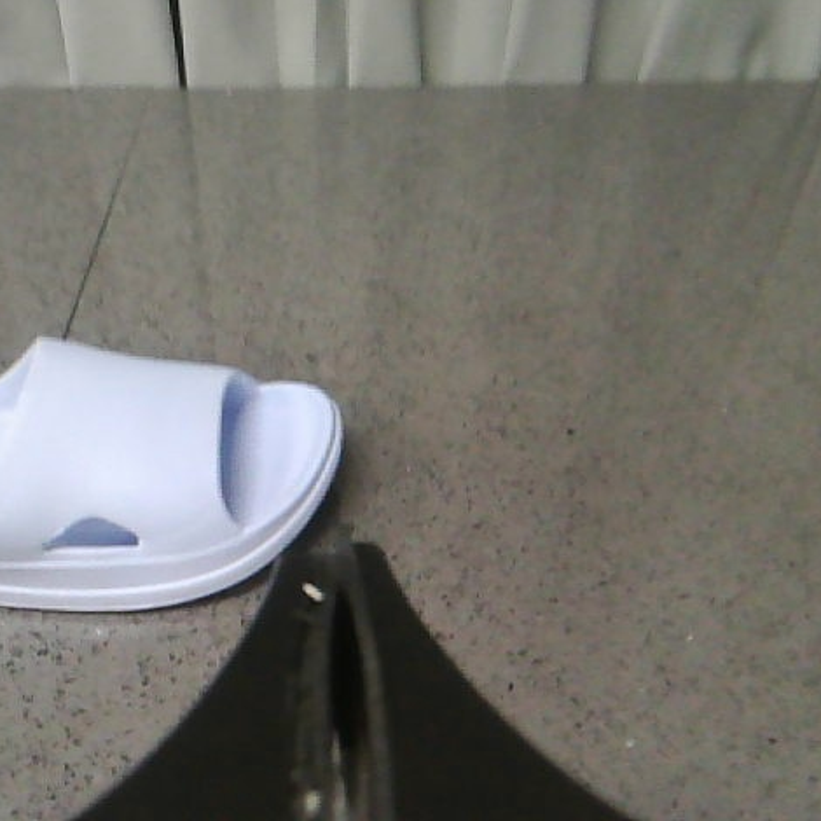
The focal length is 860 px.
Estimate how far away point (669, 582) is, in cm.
31.9
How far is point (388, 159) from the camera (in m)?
0.591
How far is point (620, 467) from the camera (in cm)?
36.4
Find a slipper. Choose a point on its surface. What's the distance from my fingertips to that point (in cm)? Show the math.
Where the fingertips would meet: pixel (337, 617), depth: about 11.7 cm
Slipper: pixel (95, 481), depth: about 29.8 cm
Ahead = object depth - fingertip depth = 29.8 - 11.7 = 18.1 cm
Right of the fingertips: about -7.9 cm
Down from the fingertips: about 0.3 cm
Total distance = sqrt(ahead^2 + right^2 + down^2) = sqrt(18.1^2 + (-7.9)^2 + 0.3^2) = 19.8 cm
